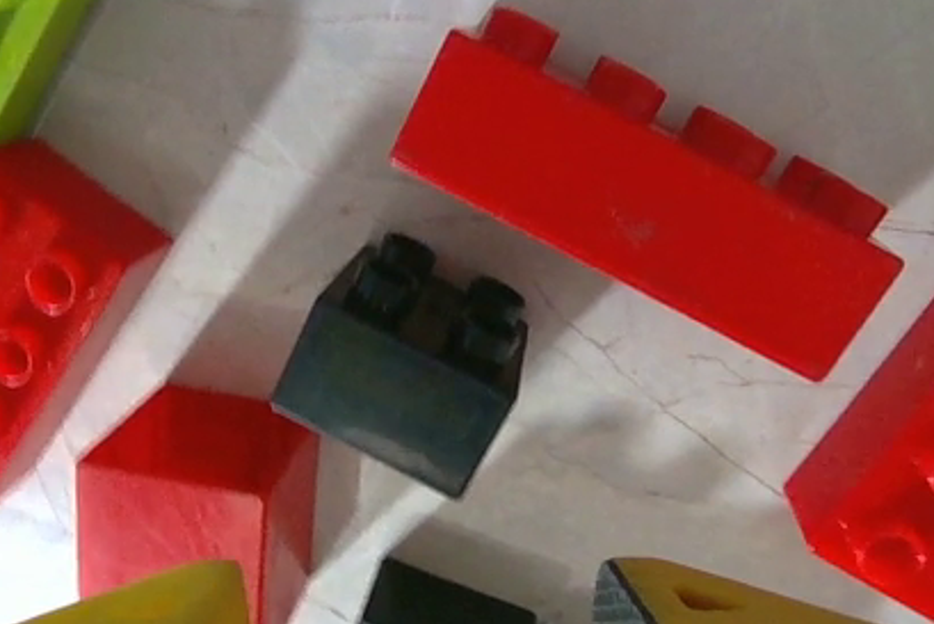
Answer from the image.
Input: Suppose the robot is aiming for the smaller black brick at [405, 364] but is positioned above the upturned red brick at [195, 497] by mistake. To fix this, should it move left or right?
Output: Right.
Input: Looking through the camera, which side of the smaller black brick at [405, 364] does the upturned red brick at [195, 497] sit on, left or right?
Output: Left.
